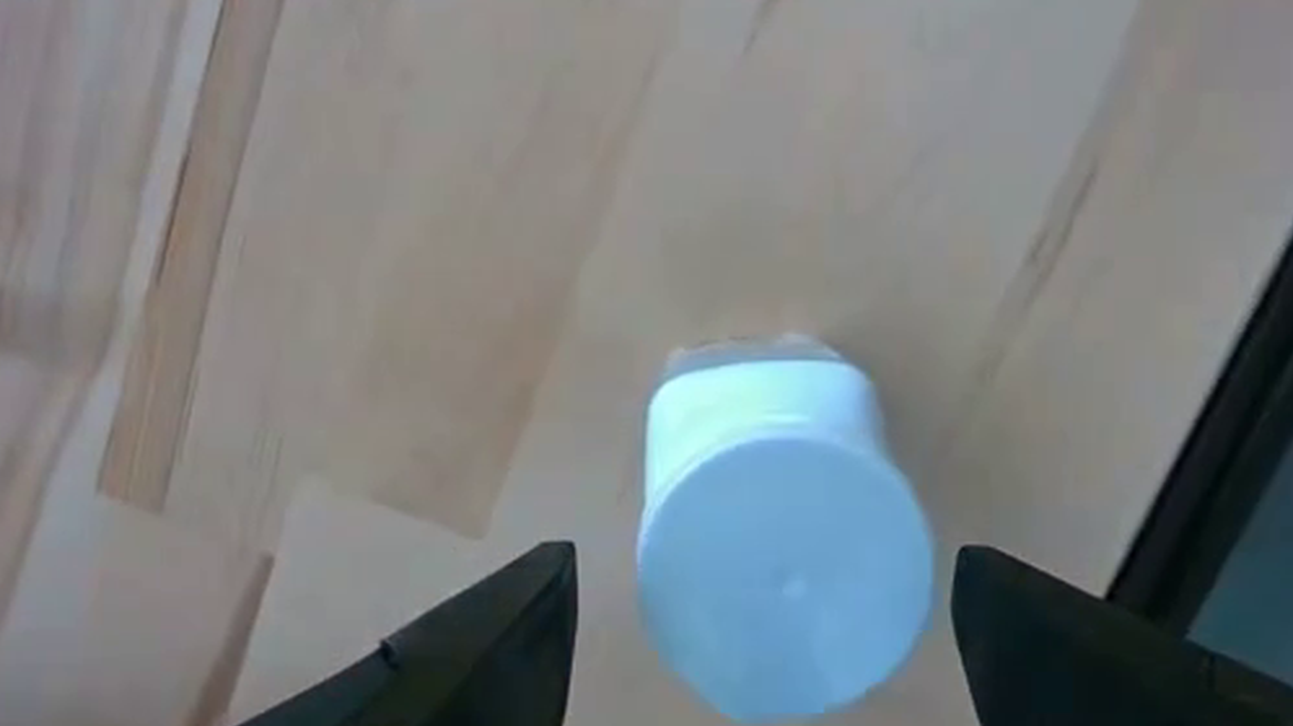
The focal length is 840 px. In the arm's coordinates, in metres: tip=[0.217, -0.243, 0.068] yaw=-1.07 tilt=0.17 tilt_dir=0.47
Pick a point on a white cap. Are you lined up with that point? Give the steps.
White cap: pixel (783, 548)
Spot straight below the gripper: (783, 586)
Offset right in the picture ≈ -0.001 m
Offset up in the picture ≈ 0.005 m
Picture right, in the arm's axes = (cos(yaw), sin(yaw)) = (cos(-1.07), sin(-1.07)) = (0.480, -0.877)
Picture up, in the arm's axes = (-sin(yaw), cos(yaw)) = (0.877, 0.480)
Move = offset right · picture right + offset up · picture up = -0.001 · (0.480, -0.877) + 0.005 · (0.877, 0.480) = (0.004, 0.003) m
New position = tip + move = (0.217, -0.243) + (0.004, 0.003) = (0.221, -0.240) m
Length of the move = √(0.004² + 0.003²) = 0.005 m
Lined up (within 0.02 m)? 0.005 < 0.02, so yes
